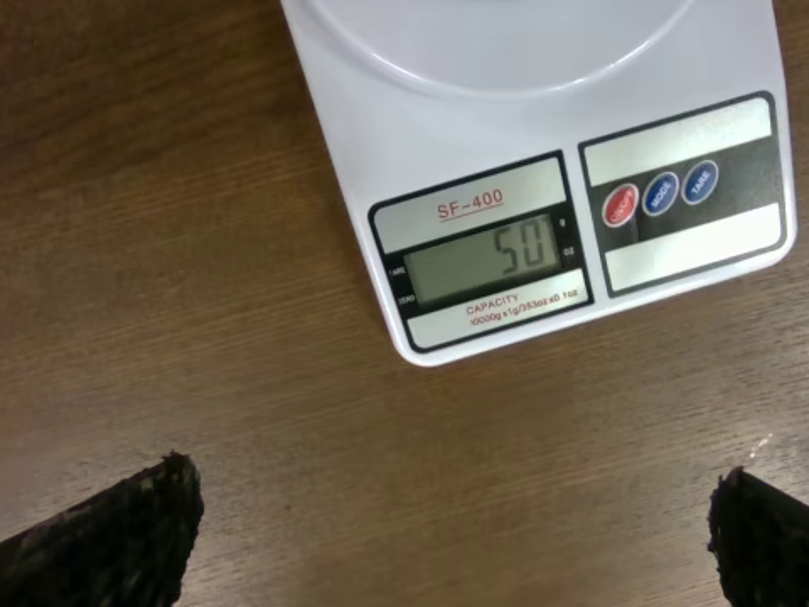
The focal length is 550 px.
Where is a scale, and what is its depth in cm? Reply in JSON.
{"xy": [666, 186], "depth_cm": 18.9}
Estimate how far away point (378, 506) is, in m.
0.225
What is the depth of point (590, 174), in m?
0.186
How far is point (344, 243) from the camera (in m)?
0.206
